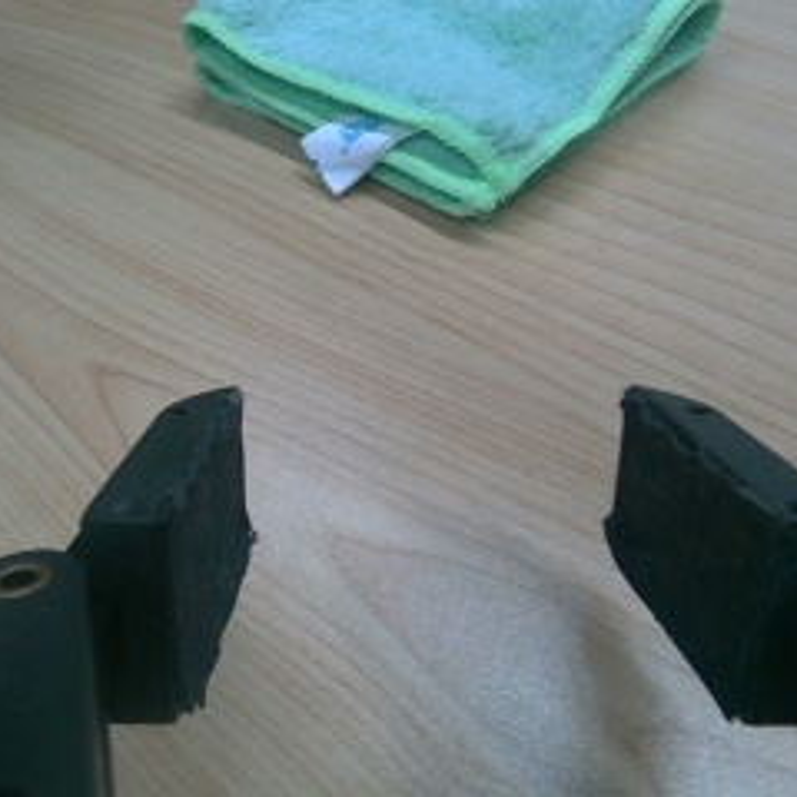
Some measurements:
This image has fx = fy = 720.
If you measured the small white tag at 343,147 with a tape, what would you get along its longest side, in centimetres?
2.2cm.

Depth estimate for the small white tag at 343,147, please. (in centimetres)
Roughly 19.3cm from the viewpoint.

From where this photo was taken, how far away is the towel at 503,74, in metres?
Roughly 0.198m.

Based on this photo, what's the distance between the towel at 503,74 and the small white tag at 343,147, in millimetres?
approx 49mm

